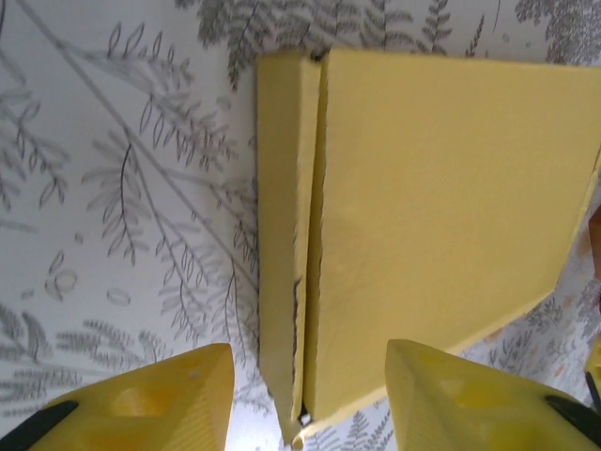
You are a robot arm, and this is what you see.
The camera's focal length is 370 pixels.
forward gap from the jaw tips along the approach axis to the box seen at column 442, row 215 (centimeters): 6
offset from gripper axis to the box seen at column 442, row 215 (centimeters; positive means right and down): (5, -1)
